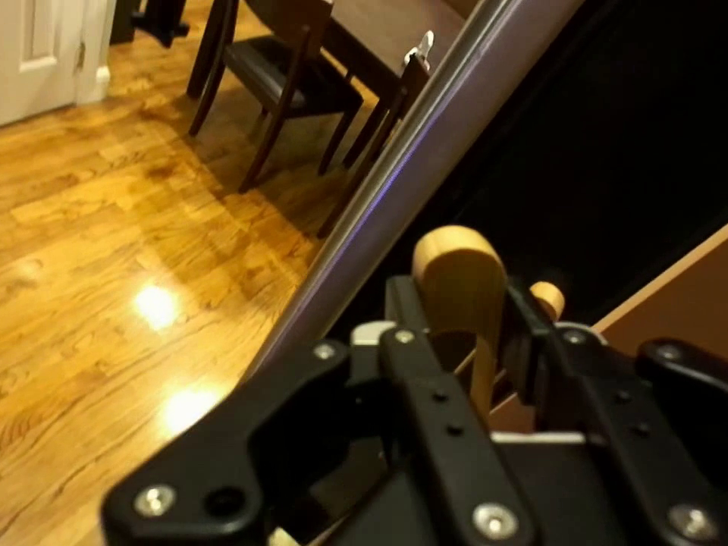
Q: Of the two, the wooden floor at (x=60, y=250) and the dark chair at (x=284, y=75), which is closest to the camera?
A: the wooden floor
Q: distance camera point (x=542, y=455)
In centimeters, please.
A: about 9.4 centimeters
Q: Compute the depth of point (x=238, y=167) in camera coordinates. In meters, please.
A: about 2.411 meters
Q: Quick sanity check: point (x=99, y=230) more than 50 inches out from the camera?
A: yep
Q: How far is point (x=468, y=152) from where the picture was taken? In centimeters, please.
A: about 34.6 centimeters
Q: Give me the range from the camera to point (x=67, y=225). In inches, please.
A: about 71.8 inches
